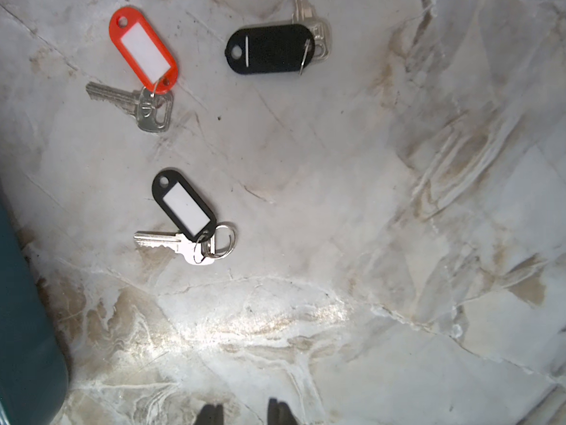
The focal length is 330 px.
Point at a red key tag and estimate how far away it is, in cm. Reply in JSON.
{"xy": [132, 34], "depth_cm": 18.4}
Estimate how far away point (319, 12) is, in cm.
17.6
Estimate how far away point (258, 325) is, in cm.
21.4
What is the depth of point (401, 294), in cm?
20.1
